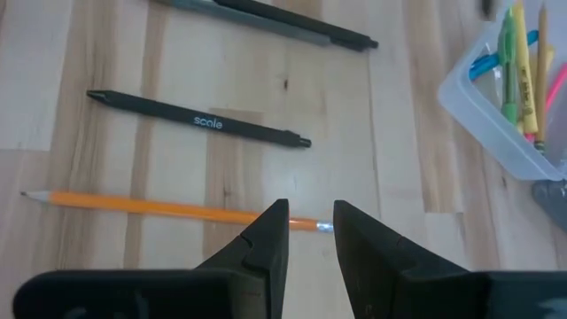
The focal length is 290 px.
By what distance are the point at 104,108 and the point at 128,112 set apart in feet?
0.043

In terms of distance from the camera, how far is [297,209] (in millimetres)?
203

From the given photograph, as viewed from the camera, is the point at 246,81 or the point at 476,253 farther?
the point at 476,253

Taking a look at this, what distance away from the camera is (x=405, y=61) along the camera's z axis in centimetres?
26.4

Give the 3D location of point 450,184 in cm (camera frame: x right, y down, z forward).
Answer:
(14.7, 2.1, 25.3)

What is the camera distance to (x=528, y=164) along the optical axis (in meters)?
0.242

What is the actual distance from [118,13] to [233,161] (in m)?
0.125

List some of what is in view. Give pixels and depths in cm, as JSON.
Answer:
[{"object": "orange pencil", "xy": [151, 206], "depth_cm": 17.0}]

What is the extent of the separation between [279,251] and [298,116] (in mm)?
155

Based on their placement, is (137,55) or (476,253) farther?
(476,253)

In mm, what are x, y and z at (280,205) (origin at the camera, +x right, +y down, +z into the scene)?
(-1, 15, 100)

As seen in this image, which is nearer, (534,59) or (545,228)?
(545,228)

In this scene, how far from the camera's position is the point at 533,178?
0.250 meters

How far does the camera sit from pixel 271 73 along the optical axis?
21.7cm

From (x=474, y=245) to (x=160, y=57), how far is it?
29.3cm

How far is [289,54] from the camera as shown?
0.740ft

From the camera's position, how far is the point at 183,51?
0.199 m

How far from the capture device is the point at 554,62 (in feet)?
1.087
